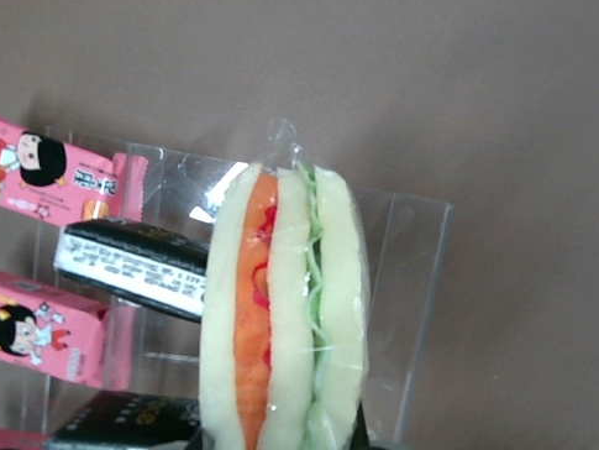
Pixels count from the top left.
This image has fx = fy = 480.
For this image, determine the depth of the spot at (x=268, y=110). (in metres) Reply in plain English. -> The distance from the camera to the spot at (x=268, y=110) is 0.339 m.
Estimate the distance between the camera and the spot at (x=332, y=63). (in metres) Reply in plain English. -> The spot at (x=332, y=63) lies at roughly 0.333 m from the camera.
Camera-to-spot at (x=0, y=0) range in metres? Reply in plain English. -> Looking through the camera, the spot at (x=0, y=0) is about 0.348 m away.
